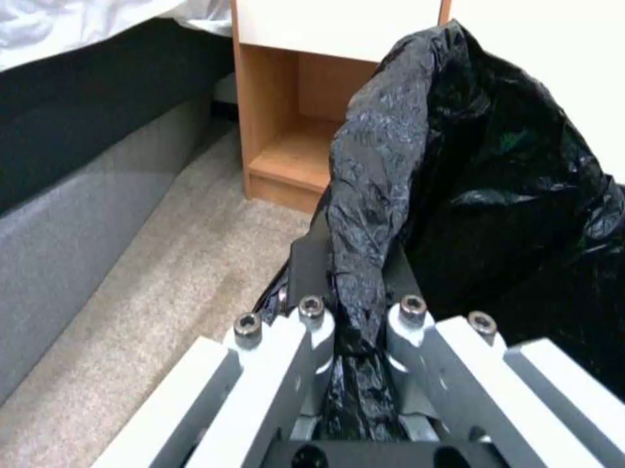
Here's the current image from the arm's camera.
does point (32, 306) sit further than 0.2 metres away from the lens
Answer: Yes.
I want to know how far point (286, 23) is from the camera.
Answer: About 0.568 metres.
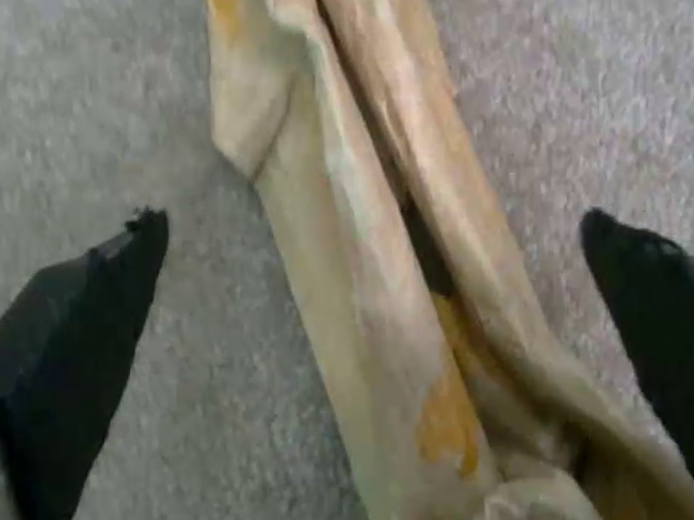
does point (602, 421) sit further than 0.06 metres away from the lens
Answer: Yes.
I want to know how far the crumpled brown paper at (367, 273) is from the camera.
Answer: About 0.117 metres.
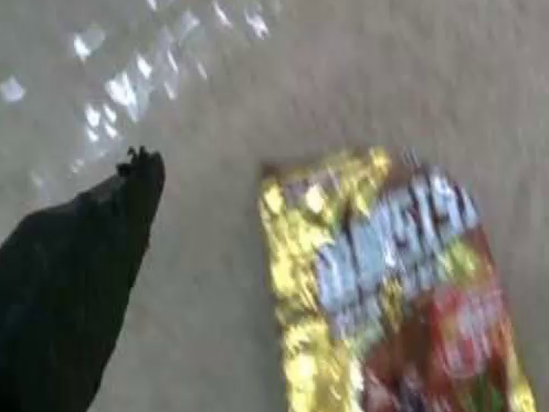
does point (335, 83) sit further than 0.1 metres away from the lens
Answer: Yes.
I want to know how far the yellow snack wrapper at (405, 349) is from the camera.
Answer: About 0.153 metres.
